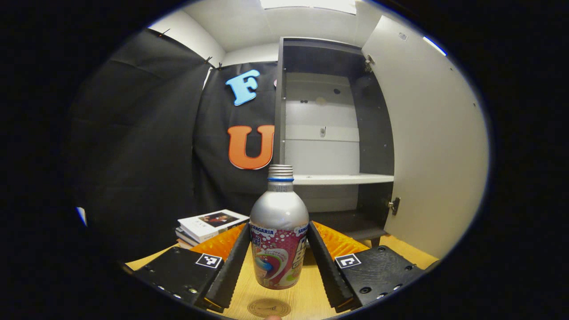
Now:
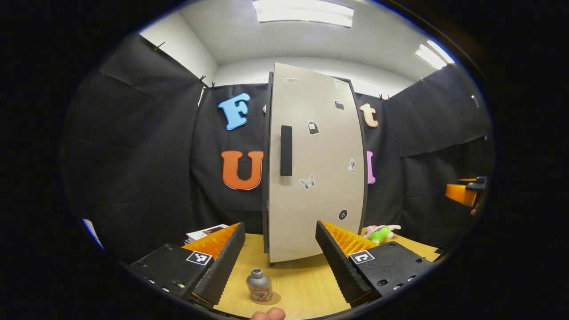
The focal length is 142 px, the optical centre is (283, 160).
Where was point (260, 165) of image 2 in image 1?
[271, 140]
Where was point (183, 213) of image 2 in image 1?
[184, 197]
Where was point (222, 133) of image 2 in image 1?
[230, 109]
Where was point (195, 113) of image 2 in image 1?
[201, 92]
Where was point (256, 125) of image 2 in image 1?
[266, 100]
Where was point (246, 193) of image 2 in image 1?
[254, 172]
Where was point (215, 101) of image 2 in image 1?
[222, 80]
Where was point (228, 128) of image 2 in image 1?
[236, 103]
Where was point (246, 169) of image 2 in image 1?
[255, 145]
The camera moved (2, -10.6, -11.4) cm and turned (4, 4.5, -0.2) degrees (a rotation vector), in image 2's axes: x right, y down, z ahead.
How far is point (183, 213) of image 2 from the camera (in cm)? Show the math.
Match in image 1: (184, 197)
Lens distortion: too large to triangulate
Depth by eye ≈ 72.7 cm
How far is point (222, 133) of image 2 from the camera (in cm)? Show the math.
Match in image 1: (230, 109)
Lens distortion: too large to triangulate
Depth by eye ≈ 96.5 cm
